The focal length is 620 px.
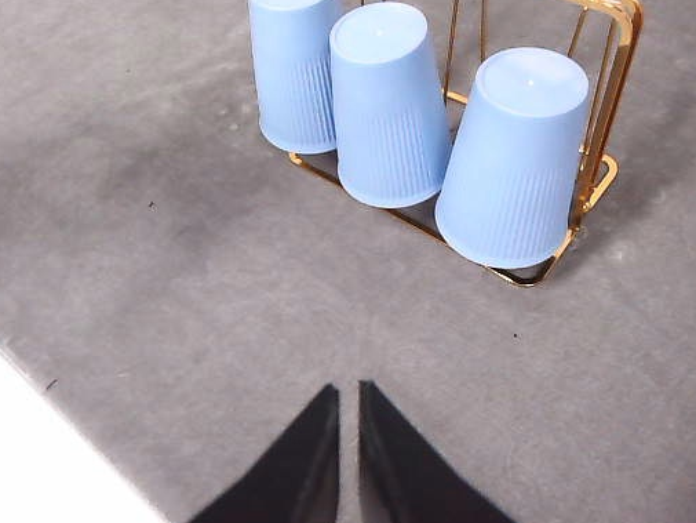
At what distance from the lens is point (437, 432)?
0.371m

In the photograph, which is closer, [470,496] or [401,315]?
[470,496]

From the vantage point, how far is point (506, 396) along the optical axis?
0.376 metres

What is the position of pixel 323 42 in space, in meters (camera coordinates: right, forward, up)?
(-0.016, 0.387, 0.137)

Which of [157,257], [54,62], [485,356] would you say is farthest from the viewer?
[54,62]

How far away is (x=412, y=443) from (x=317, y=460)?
0.015 meters

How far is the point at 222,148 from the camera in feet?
1.732

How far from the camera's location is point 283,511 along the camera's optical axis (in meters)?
0.078

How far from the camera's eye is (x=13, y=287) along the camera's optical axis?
47.8cm

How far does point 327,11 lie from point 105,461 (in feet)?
1.021

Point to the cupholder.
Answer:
[609,29]

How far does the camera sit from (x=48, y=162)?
1.801 feet

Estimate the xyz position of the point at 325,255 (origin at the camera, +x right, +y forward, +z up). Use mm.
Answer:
(-16, 452, 4)

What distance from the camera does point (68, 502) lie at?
381 millimetres

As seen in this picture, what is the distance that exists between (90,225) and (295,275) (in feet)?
0.600

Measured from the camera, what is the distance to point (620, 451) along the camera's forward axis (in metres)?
0.350

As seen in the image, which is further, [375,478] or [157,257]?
[157,257]

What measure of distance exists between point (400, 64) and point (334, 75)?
0.043 meters
